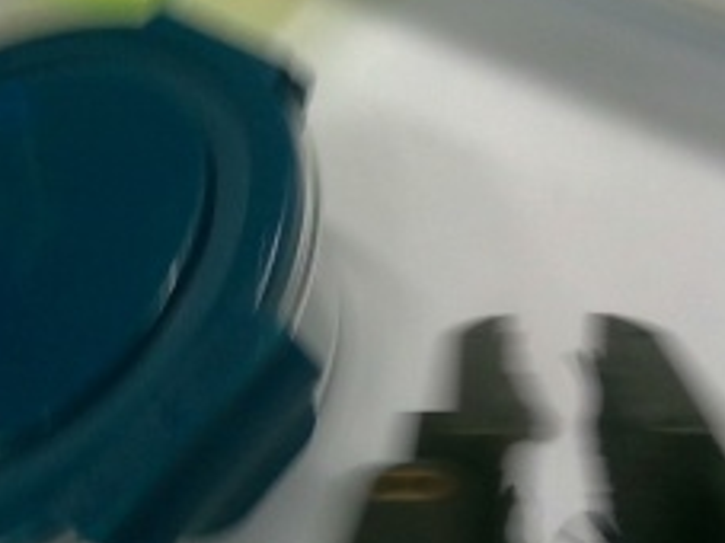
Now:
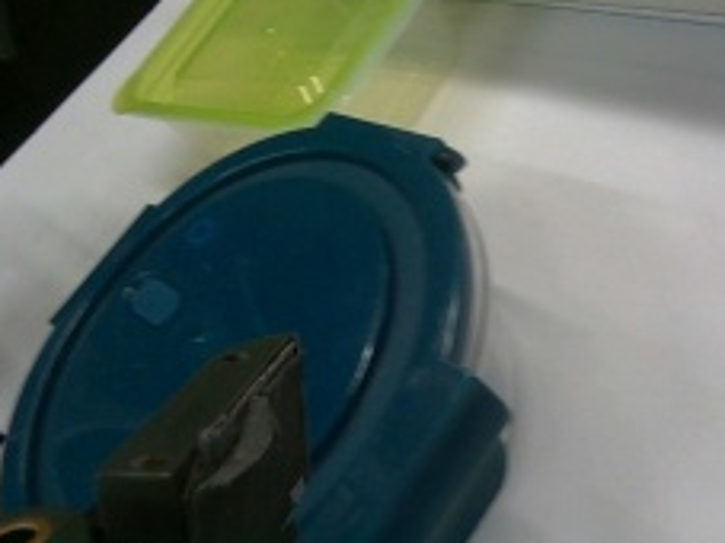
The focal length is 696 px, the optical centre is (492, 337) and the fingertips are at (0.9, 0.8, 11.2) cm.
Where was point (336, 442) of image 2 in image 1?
[118, 381]
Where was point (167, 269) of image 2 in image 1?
out of view
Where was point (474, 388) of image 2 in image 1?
[282, 343]
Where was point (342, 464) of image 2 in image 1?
[121, 408]
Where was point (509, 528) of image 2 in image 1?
[314, 479]
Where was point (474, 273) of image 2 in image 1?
[303, 212]
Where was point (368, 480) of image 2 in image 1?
[147, 432]
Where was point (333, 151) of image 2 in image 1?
[157, 61]
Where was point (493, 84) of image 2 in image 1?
[366, 10]
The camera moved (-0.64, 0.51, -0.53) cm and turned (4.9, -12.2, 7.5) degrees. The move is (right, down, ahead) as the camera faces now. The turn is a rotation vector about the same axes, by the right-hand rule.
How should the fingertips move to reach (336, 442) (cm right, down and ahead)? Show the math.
Match in image 1: (118, 381)
Lens distortion: small, but there's too little parallax to triangulate reliably
Estimated depth ≈ 14.8 cm
Right of the camera = (x − centre x) × depth / focal length = (336 − 492) × 14.8 / 696 = -3.3 cm
Down from the camera = (y − centre y) × depth / focal length = (442 − 337) × 14.8 / 696 = 2.2 cm
From the fingertips = (right, down, depth) − fingertips = (-3.3, 2.2, 14.8) − (0.9, 0.8, 11.2) = (-4.2, 1.4, 3.6) cm
Is that point where the fingertips would close? no
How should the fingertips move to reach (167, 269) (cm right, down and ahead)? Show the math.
Match in image 1: out of view, so can't triangulate
Estimated depth ≈ 20.4 cm
Right of the camera = (x − centre x) × depth / focal length = (167 − 492) × 20.4 / 696 = -9.5 cm
Down from the camera = (y − centre y) × depth / focal length = (269 − 337) × 20.4 / 696 = -2.0 cm
From the fingertips = (right, down, depth) − fingertips = (-9.5, -2.0, 20.4) − (0.9, 0.8, 11.2) = (-10.4, -2.8, 9.2) cm
Is that point where the fingertips would close? no
